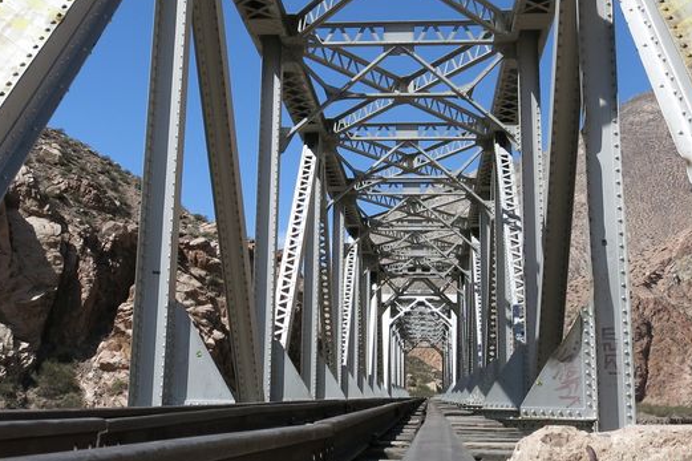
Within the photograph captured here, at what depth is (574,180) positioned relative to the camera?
1131cm

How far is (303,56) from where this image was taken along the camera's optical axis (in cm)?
1634

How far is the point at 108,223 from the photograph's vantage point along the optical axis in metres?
25.9

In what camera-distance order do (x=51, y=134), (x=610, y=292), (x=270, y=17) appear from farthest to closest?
1. (x=51, y=134)
2. (x=270, y=17)
3. (x=610, y=292)

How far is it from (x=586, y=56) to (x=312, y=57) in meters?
8.26

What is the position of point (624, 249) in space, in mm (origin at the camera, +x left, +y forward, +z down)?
(-2754, 8083, 177)

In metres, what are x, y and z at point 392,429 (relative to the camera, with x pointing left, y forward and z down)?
(-0.61, 10.96, 2.63)

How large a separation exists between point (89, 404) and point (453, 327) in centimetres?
3432

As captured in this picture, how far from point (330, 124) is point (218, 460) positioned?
59.6 feet

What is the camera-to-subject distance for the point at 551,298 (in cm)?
1177

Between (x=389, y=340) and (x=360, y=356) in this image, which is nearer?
(x=360, y=356)

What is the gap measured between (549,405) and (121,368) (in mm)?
15721

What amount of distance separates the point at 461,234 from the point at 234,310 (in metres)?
24.1

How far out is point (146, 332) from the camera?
309 inches

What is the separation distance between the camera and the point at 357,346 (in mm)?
33786

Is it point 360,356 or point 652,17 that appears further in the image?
point 360,356

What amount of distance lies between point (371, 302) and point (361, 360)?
762 cm

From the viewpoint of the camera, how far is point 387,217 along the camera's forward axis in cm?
3547

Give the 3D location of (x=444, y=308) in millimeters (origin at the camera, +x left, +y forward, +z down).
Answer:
(-6520, 54474, 5162)

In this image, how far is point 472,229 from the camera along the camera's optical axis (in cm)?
3257

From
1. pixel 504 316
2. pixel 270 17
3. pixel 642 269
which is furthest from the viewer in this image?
pixel 642 269

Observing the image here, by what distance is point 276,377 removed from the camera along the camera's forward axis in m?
14.5

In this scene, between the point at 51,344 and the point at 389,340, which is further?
the point at 389,340
